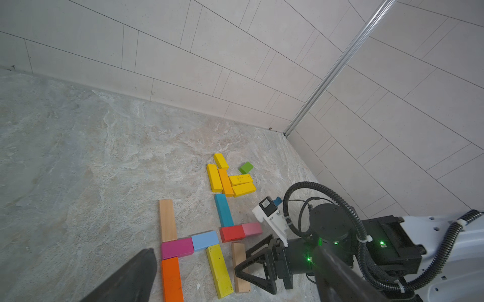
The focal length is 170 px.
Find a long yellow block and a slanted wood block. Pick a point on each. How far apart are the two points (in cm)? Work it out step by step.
Long yellow block: at (215, 184), depth ≈ 48.1 cm
Slanted wood block: at (167, 211), depth ≈ 36.6 cm
Gap across the image ≈ 9.9 cm
Depth gap = 48.1 - 36.6 = 11.5 cm
Total distance = sqrt(gap across the image^2 + depth gap^2) = sqrt(9.9^2 + 11.5^2) = 15.2 cm
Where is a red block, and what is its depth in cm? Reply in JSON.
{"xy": [231, 233], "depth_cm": 40.4}
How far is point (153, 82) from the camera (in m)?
0.593
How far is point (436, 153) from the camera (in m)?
0.582
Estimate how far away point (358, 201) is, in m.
0.756
